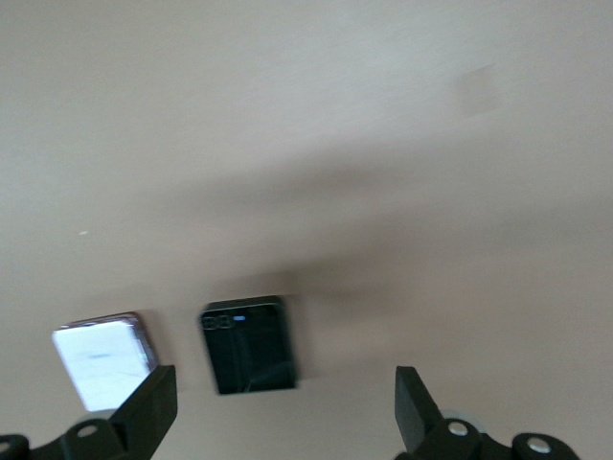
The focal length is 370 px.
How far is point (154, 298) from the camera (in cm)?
31.8
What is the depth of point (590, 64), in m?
0.25
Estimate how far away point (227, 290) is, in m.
0.31
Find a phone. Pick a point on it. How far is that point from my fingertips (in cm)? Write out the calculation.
Where the fingertips would meet: pixel (286, 374), depth ≈ 16.4 cm
Phone: pixel (107, 354), depth ≈ 31.9 cm
Forward = object depth − fingertip depth = 31.9 − 16.4 = 15.5 cm
Right of the fingertips ≈ -16.4 cm
Down from the fingertips ≈ 4.2 cm
Straight-line distance = √(forward² + right² + down²) = √(15.5² + (-16.4)² + 4.2²) = 23.0 cm
